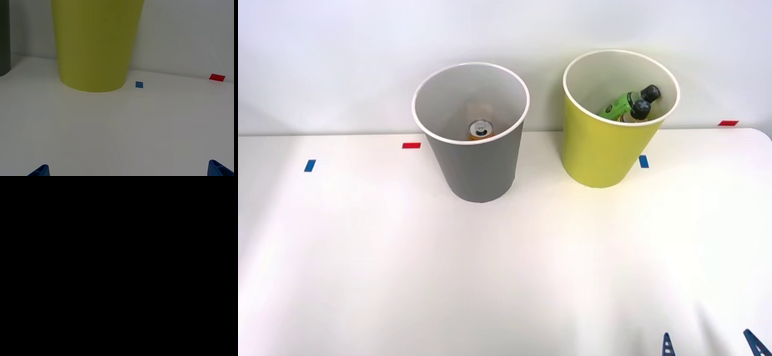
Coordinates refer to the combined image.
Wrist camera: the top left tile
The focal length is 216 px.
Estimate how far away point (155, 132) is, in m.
0.365
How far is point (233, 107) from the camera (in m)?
0.495
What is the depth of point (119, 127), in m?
0.361
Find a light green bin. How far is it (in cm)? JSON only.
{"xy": [94, 29], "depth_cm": 38.9}
